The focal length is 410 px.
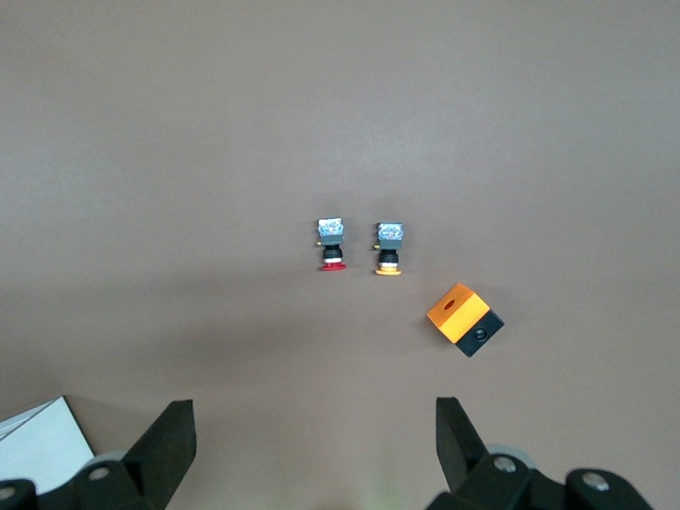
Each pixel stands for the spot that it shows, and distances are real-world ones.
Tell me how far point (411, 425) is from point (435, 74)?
1.798ft

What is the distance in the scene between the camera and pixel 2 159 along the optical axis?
0.592 metres

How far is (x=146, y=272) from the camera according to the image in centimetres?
62.2

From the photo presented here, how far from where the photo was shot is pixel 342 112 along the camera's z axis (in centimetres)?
59.9

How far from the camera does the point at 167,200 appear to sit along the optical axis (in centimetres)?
60.9

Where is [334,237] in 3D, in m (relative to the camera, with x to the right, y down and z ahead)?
(-0.012, -0.028, 0.598)

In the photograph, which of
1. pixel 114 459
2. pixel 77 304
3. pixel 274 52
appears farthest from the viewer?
pixel 77 304

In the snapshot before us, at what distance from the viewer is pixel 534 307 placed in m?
0.651

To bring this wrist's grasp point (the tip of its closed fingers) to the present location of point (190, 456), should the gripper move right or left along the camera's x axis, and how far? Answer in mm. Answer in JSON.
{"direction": "left", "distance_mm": 47}

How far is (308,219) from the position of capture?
620 mm

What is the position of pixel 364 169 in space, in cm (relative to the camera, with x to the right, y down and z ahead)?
(3.3, -13.0, 61.2)

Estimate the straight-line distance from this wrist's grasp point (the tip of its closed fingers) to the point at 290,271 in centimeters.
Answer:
47.3

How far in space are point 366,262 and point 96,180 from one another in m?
0.418

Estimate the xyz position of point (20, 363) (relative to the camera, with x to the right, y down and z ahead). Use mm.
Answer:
(-502, 167, 635)

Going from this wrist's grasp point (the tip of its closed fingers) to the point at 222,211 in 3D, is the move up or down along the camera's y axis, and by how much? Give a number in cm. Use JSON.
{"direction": "up", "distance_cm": 12.7}

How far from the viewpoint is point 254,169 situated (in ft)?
1.991

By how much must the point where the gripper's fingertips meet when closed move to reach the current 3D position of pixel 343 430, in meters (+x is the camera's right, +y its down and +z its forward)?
(0.013, 0.225, 0.507)

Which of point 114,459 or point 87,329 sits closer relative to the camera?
point 114,459

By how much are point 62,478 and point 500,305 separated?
2.272 feet

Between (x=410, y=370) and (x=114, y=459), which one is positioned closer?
(x=114, y=459)

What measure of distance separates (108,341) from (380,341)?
42.4cm

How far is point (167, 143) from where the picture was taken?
59.7 centimetres

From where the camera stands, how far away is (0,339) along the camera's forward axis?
0.629m

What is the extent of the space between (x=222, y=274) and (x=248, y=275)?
0.039 m

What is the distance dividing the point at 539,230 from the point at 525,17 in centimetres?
31.0

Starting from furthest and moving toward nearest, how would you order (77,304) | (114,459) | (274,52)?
(77,304)
(274,52)
(114,459)
